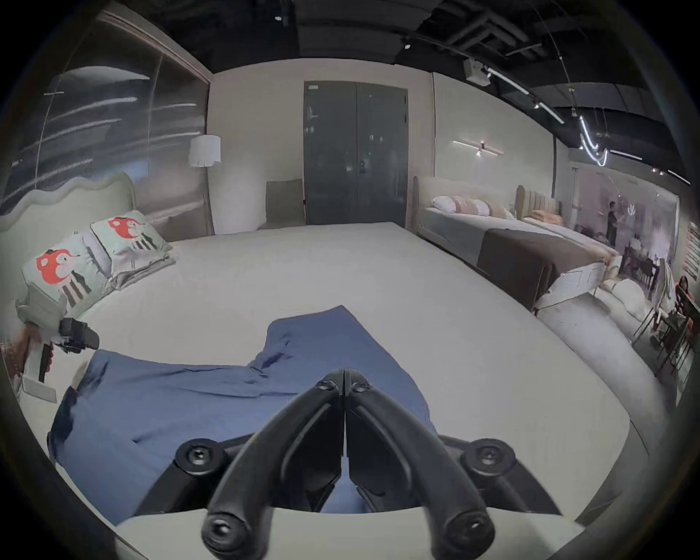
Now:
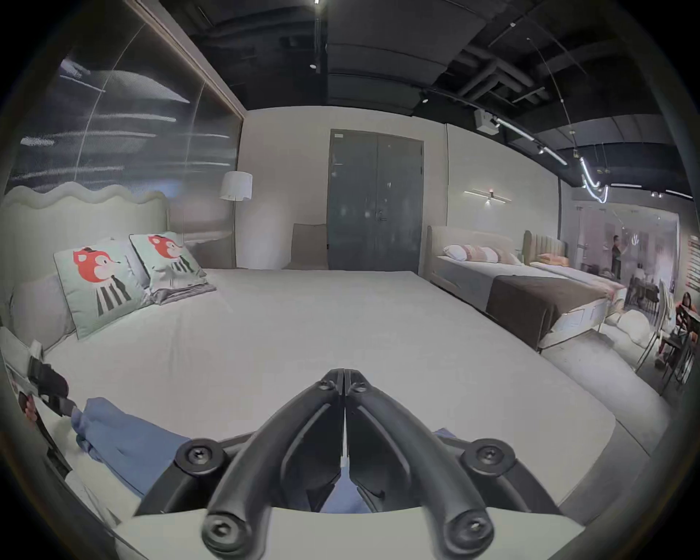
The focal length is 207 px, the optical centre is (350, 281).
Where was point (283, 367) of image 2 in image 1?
[213, 349]
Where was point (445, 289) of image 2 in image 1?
[434, 243]
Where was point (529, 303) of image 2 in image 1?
[525, 259]
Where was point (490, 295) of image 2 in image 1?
[482, 249]
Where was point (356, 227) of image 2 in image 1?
[336, 181]
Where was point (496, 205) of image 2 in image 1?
[488, 157]
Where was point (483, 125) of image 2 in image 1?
[474, 75]
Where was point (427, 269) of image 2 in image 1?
[413, 222]
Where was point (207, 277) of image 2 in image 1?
[172, 250]
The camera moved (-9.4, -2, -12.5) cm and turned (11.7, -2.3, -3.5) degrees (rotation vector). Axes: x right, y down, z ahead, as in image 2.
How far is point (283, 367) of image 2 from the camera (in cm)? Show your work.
Same point in image 1: (213, 349)
Lens distortion: too large to triangulate
Estimated depth ≈ 40.6 cm
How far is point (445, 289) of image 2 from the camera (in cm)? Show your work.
Same point in image 1: (434, 243)
Lens distortion: too large to triangulate
Estimated depth ≈ 254.1 cm
